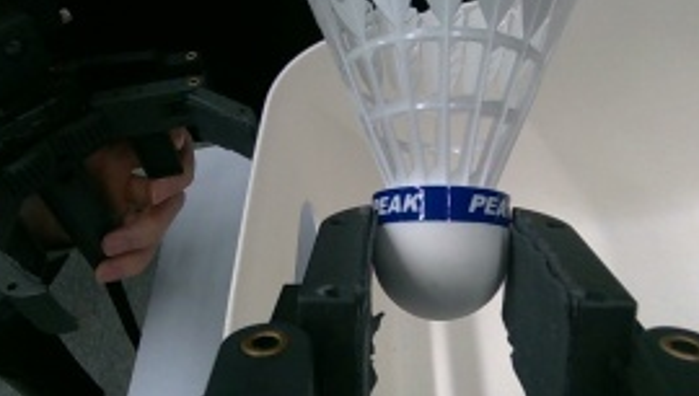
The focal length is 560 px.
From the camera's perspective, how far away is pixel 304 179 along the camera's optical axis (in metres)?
0.229

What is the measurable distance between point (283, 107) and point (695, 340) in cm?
17.6

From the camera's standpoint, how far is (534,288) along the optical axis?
0.268 feet

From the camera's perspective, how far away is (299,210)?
0.219 metres

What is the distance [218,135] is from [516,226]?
0.596 feet

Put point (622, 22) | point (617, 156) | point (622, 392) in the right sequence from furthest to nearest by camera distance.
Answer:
1. point (617, 156)
2. point (622, 22)
3. point (622, 392)

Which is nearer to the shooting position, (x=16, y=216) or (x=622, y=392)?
(x=622, y=392)

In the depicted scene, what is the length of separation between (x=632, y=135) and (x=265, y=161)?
182 mm

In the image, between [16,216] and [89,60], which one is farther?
[89,60]

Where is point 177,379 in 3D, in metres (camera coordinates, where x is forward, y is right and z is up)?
(0.324, -0.097, -0.103)

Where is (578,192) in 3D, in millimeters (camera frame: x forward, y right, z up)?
(296, 124, 3)

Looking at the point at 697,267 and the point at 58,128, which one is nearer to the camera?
the point at 58,128

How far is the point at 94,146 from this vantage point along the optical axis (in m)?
0.253

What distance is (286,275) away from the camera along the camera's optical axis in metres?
0.193

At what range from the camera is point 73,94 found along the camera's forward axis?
0.245 m

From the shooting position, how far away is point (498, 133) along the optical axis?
86 mm

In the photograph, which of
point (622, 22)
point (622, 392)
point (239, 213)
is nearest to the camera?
point (622, 392)

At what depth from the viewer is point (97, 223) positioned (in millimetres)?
289

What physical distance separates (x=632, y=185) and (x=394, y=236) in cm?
25.1

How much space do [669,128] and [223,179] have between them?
11.56 inches

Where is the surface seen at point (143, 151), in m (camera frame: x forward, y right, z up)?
(0.274, -0.097, 0.022)

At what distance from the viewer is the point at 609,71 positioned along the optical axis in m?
0.240

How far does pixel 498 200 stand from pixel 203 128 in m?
0.189
